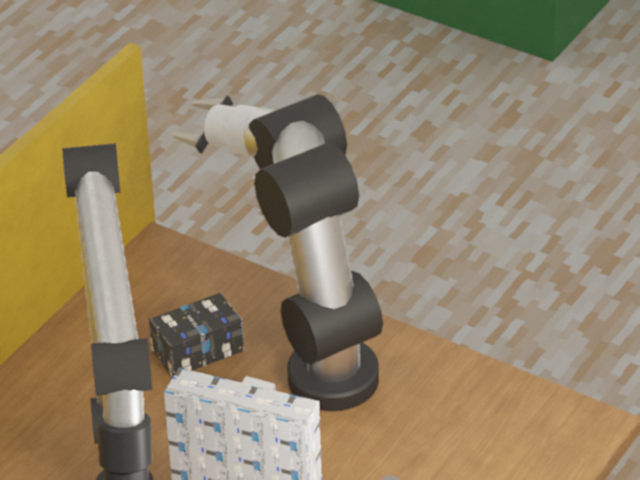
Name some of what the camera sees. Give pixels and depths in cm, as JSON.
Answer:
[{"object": "box", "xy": [196, 334], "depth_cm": 379.3}]

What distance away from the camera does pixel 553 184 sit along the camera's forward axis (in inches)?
208.14

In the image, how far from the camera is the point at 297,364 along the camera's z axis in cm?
378.2

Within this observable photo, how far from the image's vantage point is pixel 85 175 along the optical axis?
3.242m

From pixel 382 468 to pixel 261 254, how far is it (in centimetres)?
152.1

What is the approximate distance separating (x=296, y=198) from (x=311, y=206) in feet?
0.088

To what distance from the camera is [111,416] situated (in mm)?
3109

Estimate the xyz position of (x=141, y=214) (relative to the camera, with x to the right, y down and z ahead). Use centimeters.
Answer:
(-28.4, -4.1, 406.4)

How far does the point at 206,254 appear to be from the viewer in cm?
403.2

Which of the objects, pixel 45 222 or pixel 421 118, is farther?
pixel 421 118

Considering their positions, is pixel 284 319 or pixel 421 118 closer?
pixel 284 319

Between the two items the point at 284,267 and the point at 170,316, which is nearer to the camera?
the point at 170,316

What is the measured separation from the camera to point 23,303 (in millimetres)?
3846

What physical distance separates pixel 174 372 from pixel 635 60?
6.893ft

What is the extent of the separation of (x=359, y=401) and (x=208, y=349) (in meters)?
0.245

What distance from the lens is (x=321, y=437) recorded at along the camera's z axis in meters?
3.713

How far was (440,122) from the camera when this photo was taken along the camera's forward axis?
545.6 cm

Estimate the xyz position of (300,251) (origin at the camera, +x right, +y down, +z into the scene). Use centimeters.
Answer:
(-2.8, 1.6, 363.7)
